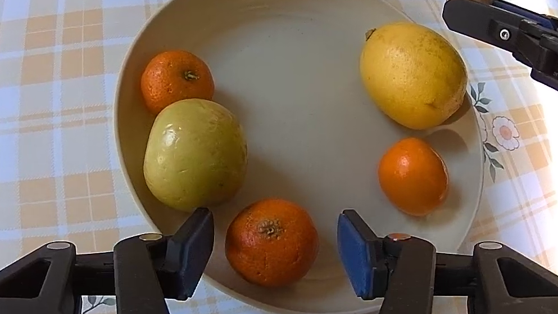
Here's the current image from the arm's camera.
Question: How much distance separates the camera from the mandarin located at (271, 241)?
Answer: about 15.4 cm

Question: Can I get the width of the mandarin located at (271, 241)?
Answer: about 3.7 cm

